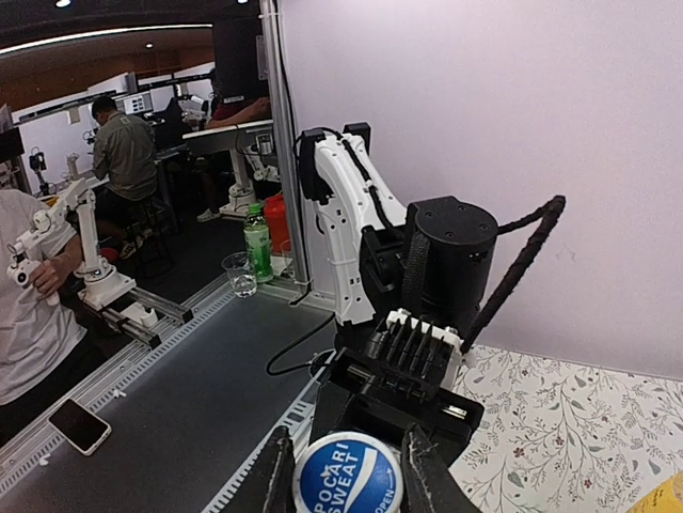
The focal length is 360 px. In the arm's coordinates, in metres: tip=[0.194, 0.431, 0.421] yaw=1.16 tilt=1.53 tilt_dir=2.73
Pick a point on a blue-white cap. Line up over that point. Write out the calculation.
Blue-white cap: pixel (347, 472)
Going straight down, the gripper lands at: (347, 441)
Offset right in the picture ≈ 0.000 m
Offset up in the picture ≈ -0.012 m
Picture right, in the arm's axes = (cos(yaw), sin(yaw)) = (cos(1.16), sin(1.16)) = (0.399, 0.917)
Picture up, in the arm's axes = (-sin(yaw), cos(yaw)) = (-0.917, 0.399)
Move = offset right * picture right + offset up * picture up = 0.000 * (0.399, 0.917) + (-0.012) * (-0.917, 0.399) = (0.011, -0.005) m
Target = tip + move = (0.194, 0.431) + (0.011, -0.005) = (0.205, 0.426) m
Distance to move = sqrt(0.011^2 + (-0.005)^2) = 0.012 m
Lined up to begin with (within 0.02 m)? 0.012 < 0.02, so yes
